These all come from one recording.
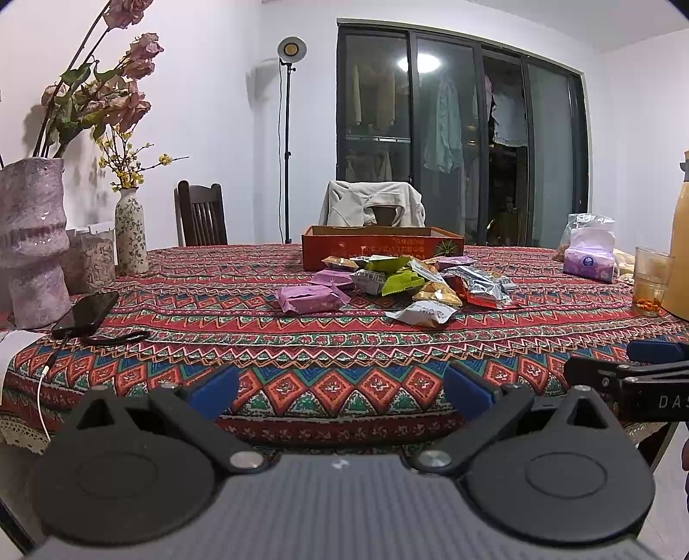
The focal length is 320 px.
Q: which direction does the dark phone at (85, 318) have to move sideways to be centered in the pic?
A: right
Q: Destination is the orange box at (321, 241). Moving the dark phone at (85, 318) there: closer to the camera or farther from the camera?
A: farther
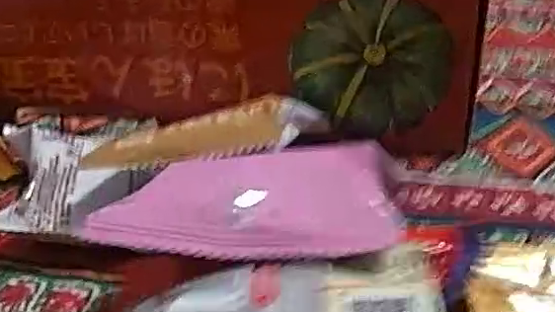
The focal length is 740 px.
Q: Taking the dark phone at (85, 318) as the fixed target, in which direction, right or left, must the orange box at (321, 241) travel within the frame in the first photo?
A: left
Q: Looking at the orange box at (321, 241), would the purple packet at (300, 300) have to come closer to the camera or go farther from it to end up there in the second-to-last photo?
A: farther
